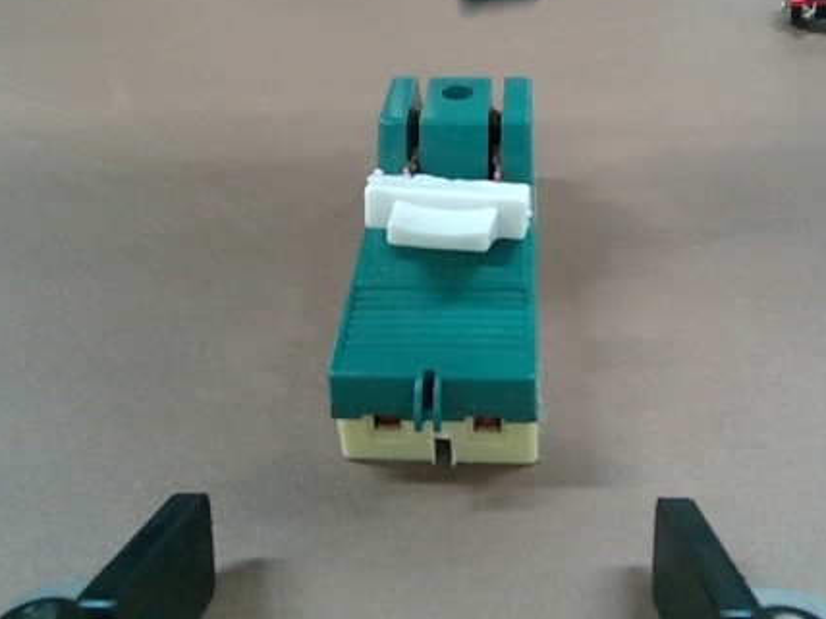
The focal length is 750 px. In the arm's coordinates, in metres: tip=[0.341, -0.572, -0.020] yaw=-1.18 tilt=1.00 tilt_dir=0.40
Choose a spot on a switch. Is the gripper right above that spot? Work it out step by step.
Switch: at (439, 328)
Where the gripper would land: (431, 539)
Gap right in the image ≈ 0.004 m
Gap up in the image ≈ 0.028 m
Image right, in the arm's axes = (cos(yaw), sin(yaw)) = (cos(-1.18), sin(-1.18)) = (0.381, -0.925)
Image up, in the arm's axes = (-sin(yaw), cos(yaw)) = (0.925, 0.381)
Move = gap right × image right + gap up × image up = 0.004 × (0.381, -0.925) + 0.028 × (0.925, 0.381) = (0.027, 0.007) m
Target = tip + move = (0.341, -0.572) + (0.027, 0.007) = (0.368, -0.565) m
Distance to move = √(0.027² + 0.007²) = 0.028 m
Lined up (within 0.02 m)? 0.028 ≥ 0.02, so no
